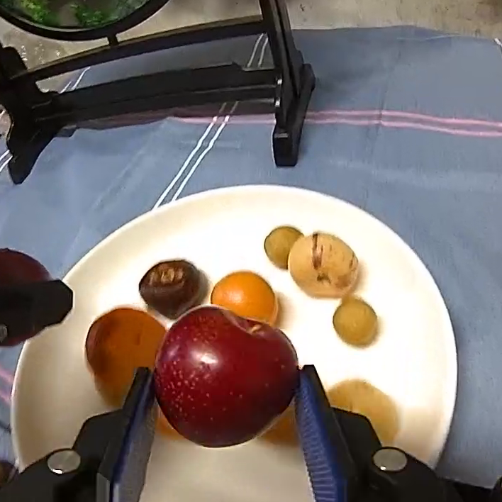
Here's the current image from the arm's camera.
**If you spun the picture half a turn, which of the orange at pixel (x=248, y=296) or the red apple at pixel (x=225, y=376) would sit lower in the frame?**
The orange

**If a loop walks image rows from top to bottom, which of the red apple or the orange at pixel (x=248, y=296) does it hit first?**
The orange

